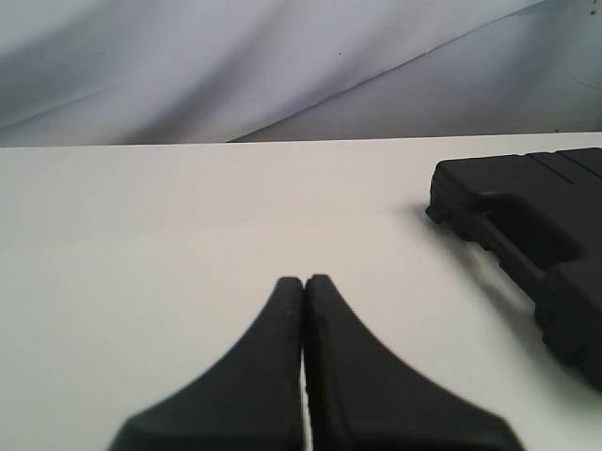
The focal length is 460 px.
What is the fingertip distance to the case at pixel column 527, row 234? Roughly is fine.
Roughly 37 centimeters
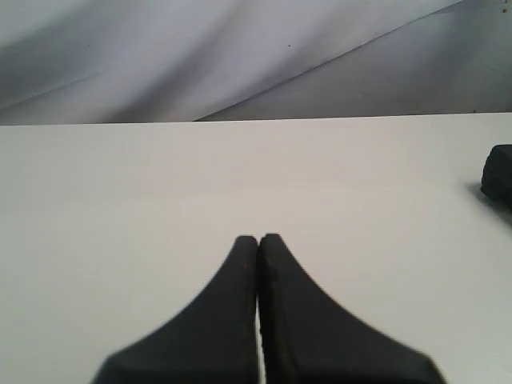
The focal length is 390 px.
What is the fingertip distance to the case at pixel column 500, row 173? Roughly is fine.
Roughly 43 centimeters
